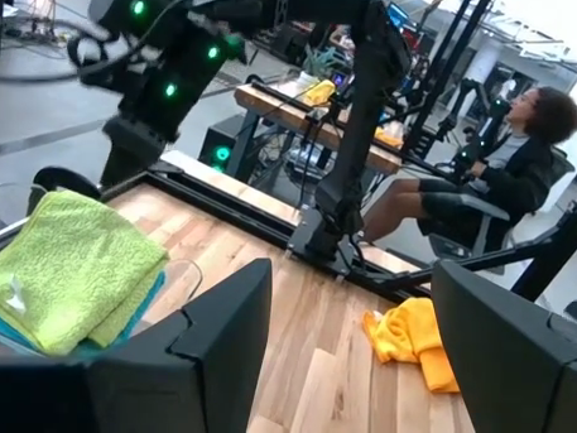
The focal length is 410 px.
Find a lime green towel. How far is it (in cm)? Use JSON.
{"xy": [65, 283], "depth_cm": 44.1}
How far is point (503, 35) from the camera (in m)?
4.66
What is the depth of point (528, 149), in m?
1.87
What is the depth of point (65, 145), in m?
2.63
